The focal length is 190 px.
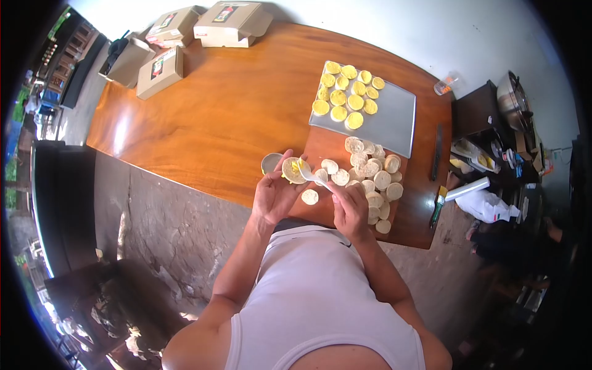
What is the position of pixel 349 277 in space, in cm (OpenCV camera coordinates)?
(10.3, 18.0, 32.3)

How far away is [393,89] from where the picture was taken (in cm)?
70.7

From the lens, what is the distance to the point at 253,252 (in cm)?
37.7

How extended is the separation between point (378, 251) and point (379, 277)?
0.065m

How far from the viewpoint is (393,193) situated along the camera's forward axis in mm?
633

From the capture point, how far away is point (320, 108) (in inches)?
27.34

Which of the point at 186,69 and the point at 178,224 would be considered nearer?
the point at 186,69

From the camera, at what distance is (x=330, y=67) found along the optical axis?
0.688 m

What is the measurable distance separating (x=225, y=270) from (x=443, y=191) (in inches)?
36.74

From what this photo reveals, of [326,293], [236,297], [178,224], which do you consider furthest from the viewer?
[178,224]

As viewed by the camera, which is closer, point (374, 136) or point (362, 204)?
point (362, 204)

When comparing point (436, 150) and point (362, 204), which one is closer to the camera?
point (362, 204)

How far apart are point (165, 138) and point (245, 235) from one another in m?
0.652

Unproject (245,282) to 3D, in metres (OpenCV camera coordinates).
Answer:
(-0.110, 0.216, 0.366)

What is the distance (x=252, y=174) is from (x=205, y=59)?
0.630 m

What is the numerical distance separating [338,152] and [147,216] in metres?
1.910

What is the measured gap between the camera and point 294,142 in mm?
697

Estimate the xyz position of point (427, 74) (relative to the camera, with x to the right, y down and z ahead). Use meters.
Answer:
(0.731, -0.603, 0.731)

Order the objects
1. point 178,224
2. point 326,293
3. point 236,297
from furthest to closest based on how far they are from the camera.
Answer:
point 178,224 → point 236,297 → point 326,293

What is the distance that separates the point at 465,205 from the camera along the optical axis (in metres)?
1.272

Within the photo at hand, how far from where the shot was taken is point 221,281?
1.191 feet

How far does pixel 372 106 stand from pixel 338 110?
156mm

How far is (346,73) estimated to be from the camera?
2.278 ft
